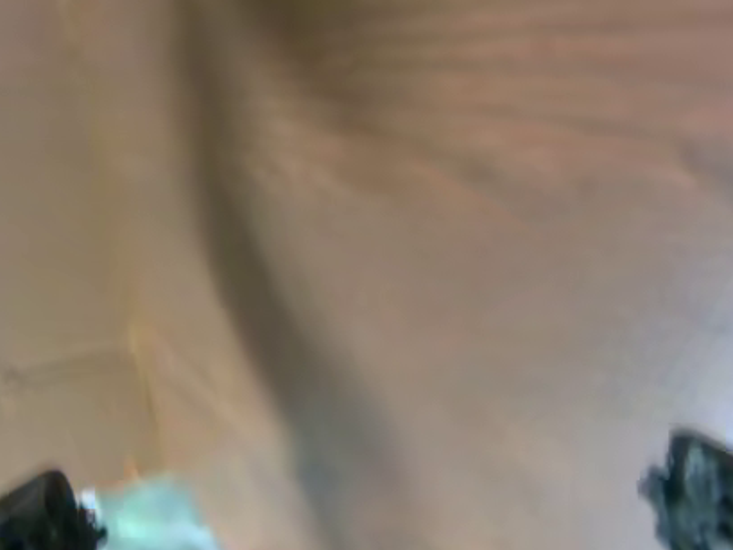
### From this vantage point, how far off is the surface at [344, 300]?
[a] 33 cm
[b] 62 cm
a

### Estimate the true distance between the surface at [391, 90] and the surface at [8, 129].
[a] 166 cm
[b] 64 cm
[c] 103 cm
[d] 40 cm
b

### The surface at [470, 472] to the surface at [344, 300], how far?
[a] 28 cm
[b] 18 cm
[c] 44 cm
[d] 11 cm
d

